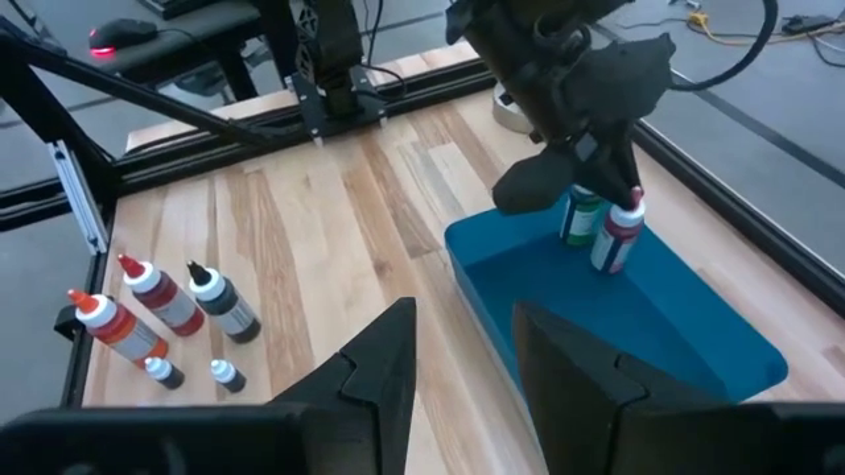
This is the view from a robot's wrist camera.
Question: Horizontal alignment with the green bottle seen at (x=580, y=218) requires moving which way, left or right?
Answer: Right.

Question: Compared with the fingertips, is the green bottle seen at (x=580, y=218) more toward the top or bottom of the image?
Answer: Top.

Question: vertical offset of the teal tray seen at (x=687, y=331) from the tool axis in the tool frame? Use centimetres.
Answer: 16.7 cm down.

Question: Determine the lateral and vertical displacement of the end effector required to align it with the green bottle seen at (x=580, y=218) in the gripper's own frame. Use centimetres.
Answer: 15.6 cm right; 8.2 cm down.

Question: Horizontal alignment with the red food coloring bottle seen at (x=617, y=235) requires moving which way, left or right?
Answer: Right.

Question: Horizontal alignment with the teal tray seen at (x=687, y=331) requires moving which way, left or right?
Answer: Right.

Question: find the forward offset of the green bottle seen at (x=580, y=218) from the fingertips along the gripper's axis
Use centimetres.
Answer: 33.9 cm.

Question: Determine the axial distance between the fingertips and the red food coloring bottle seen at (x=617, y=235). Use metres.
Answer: 0.282 m.

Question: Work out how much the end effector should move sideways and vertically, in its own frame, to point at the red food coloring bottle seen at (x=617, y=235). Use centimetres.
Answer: 17.1 cm right; 8.1 cm down.

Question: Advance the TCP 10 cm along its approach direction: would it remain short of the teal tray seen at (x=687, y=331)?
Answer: Yes.

